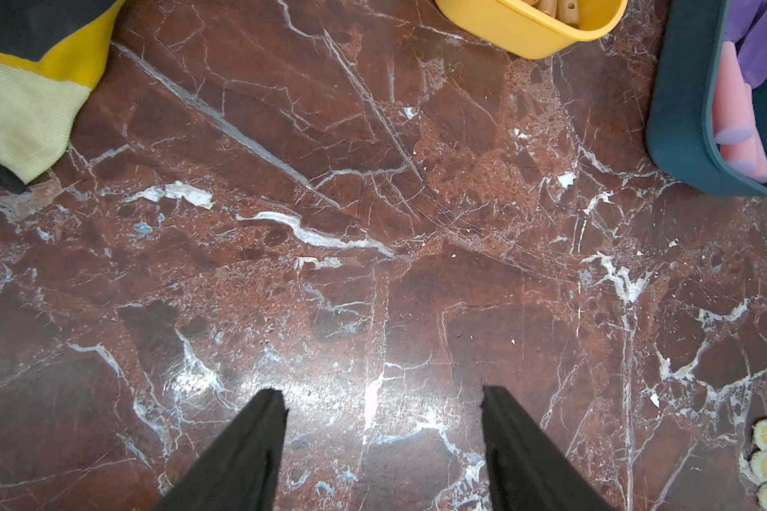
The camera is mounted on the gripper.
gripper advance needed to reach the black-and-yellow glove at [7, 81]: 15.8 centimetres
TCP lateral offset to the black-and-yellow glove at [7, 81]: left 23.5 centimetres
fingertip distance (the yellow box at [497, 14]): 27.2 centimetres
